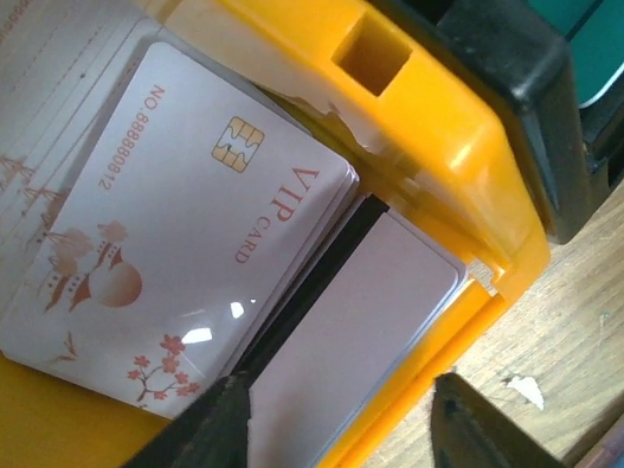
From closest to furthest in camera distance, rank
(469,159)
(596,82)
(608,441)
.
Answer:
1. (469,159)
2. (596,82)
3. (608,441)

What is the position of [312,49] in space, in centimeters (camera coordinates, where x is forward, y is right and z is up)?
(5.3, 0.0, 2.1)

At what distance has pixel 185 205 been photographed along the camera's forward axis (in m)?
0.114

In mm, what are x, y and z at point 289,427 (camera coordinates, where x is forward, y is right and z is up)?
(97, -5, -40)

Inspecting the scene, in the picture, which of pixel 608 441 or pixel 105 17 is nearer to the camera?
pixel 105 17

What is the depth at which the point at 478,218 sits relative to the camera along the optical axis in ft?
0.219

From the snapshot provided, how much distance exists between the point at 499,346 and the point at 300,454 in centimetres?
7.5

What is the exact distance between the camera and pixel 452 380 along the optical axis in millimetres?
85

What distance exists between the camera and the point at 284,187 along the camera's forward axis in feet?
0.377

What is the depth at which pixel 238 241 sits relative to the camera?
117mm

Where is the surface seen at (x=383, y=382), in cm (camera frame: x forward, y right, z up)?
(8.8, 1.4, -2.8)

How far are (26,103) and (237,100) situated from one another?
0.169 feet

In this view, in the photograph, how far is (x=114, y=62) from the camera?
0.361ft

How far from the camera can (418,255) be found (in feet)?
0.292

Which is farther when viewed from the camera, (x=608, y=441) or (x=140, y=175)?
(x=608, y=441)

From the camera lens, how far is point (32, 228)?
4.71 inches

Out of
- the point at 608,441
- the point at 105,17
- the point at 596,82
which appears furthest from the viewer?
the point at 608,441

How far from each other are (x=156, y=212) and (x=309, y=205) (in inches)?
1.46

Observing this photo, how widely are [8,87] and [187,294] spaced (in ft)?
0.215

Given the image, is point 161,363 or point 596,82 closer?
point 596,82

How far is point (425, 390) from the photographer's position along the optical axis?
106 millimetres

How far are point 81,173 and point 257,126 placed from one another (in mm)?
44

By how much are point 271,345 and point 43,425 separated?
6.1 cm
